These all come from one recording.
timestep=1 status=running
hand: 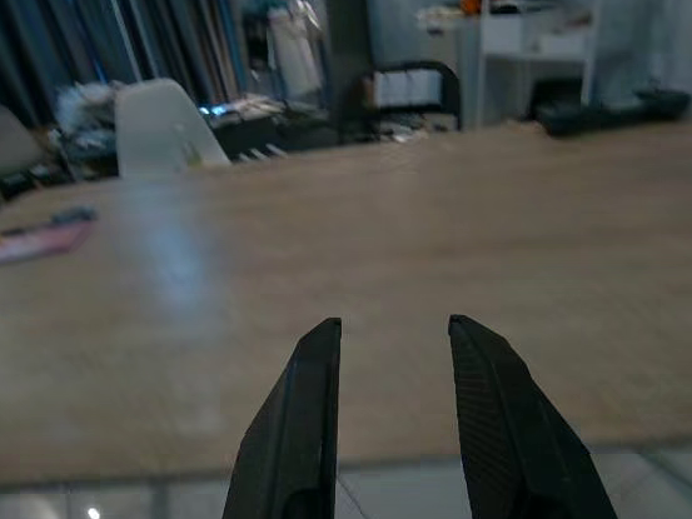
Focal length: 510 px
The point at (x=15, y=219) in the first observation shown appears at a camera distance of 29.5 inches.
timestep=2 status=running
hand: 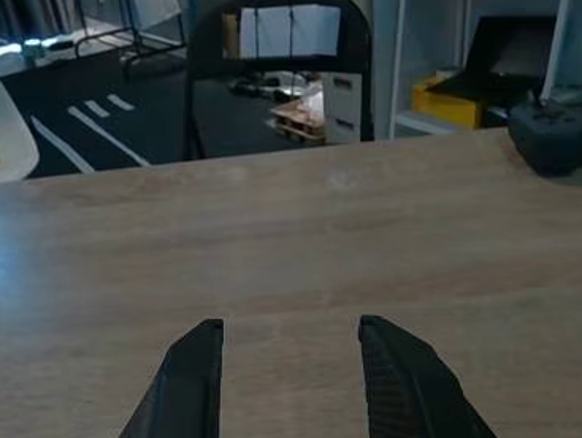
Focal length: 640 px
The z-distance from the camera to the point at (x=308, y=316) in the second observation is 14.0 inches.
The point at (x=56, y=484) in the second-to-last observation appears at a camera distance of 11.0 inches.
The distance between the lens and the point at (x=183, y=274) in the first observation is 19.6 inches.
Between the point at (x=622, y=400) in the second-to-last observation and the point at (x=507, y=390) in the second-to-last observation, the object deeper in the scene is the point at (x=622, y=400) in the second-to-last observation.
